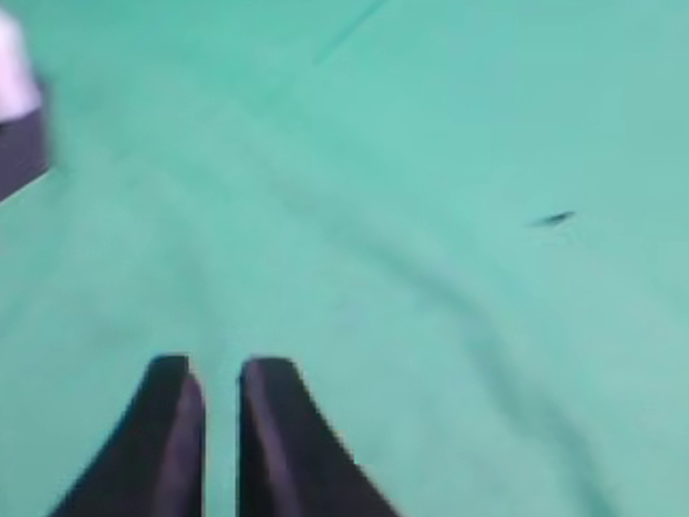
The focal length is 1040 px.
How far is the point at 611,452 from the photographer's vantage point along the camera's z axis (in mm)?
454

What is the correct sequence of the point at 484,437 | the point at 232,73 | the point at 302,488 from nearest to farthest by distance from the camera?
the point at 302,488 < the point at 484,437 < the point at 232,73

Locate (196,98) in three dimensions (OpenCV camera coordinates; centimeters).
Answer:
(-8.3, -9.0, 57.7)

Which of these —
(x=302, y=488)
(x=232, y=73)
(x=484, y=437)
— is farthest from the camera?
(x=232, y=73)

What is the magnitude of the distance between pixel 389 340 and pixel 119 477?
393 mm

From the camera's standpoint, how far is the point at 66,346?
449mm

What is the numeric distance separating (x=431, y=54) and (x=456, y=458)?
277 mm

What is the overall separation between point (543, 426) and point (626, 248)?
0.120 m

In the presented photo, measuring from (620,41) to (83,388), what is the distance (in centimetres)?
40.4

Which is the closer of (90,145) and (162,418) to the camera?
(162,418)

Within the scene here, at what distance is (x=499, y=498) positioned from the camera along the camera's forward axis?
43.3cm

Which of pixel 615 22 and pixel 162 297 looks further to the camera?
pixel 615 22

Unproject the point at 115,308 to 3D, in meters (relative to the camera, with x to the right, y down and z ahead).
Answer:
(-0.103, 0.023, 0.468)

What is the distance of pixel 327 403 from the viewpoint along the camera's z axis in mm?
451

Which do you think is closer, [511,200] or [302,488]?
[302,488]

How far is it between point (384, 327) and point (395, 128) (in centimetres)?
14.1

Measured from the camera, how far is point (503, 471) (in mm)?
441

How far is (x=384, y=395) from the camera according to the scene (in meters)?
0.459

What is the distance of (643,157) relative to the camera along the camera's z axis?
0.585 m

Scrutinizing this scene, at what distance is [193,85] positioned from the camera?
58.4 cm

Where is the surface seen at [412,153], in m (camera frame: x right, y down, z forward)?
(0.037, -0.057, 0.568)

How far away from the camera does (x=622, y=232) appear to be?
543 mm
